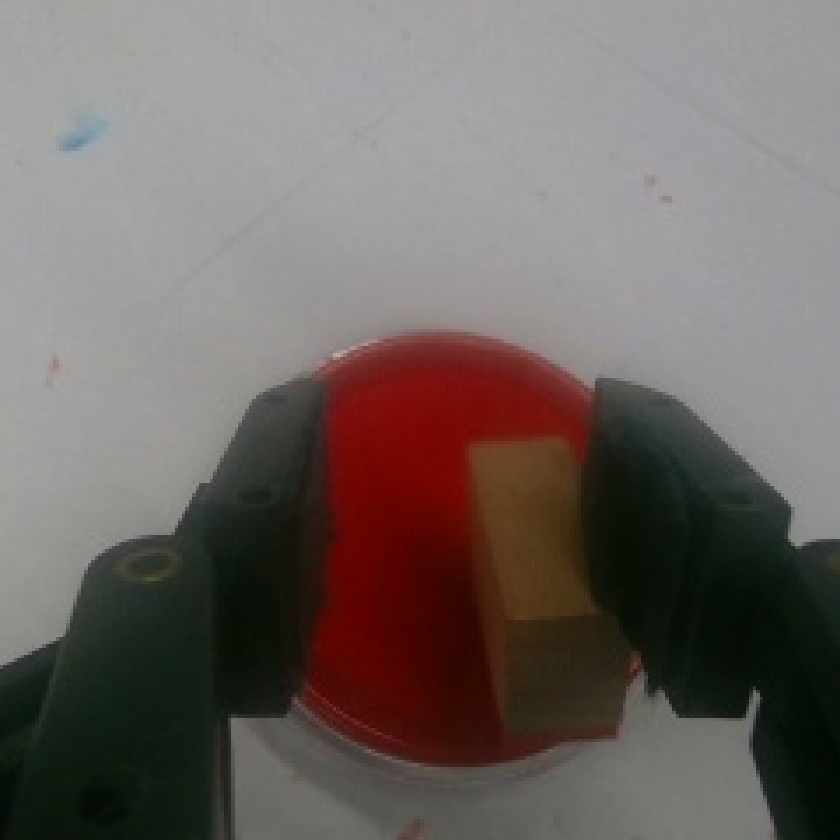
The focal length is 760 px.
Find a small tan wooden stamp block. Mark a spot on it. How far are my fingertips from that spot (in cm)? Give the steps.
Where the fingertips would meet: pixel (457, 463), depth ≈ 11.2 cm
Small tan wooden stamp block: pixel (544, 586), depth ≈ 8.8 cm
Ahead = object depth - fingertip depth = 8.8 - 11.2 = -2.4 cm
Right of the fingertips ≈ 0.8 cm
Down from the fingertips ≈ 1.3 cm
Total distance = √(ahead² + right² + down²) = √((-2.4)² + 0.8² + 1.3²) = 2.8 cm
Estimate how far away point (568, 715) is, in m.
0.105
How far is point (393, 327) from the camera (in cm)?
16.4
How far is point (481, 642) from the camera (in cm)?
12.4
